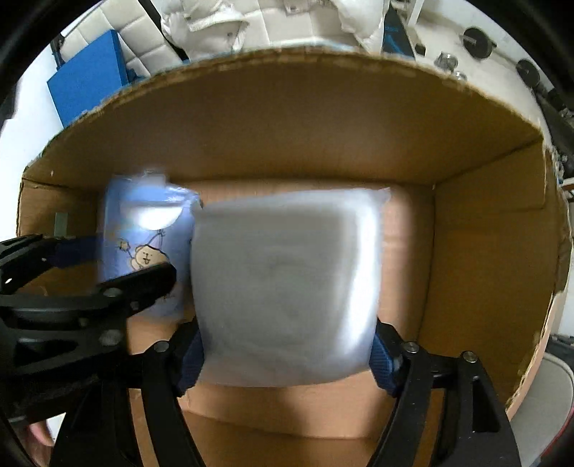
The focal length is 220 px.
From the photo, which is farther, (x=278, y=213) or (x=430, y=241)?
(x=430, y=241)

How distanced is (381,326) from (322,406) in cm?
11.3

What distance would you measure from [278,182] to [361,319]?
9.6 cm

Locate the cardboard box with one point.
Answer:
(484, 252)

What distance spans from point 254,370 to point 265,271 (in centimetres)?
4.7

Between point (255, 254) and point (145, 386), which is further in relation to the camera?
point (255, 254)

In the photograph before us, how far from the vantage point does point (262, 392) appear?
0.151 metres

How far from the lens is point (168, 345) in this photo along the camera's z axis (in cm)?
7.3

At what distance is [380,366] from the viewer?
0.238ft

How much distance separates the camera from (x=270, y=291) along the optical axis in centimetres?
8.8

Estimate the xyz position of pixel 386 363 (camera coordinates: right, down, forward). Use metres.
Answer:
(0.037, 0.044, 0.067)

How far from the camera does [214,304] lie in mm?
92

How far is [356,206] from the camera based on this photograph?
0.269ft

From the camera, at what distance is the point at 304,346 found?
84mm

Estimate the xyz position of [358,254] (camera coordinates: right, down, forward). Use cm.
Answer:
(2.8, 0.4, 8.1)

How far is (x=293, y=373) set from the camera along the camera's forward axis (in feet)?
0.280

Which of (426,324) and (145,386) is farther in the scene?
(426,324)

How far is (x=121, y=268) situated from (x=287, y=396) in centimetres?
16.1
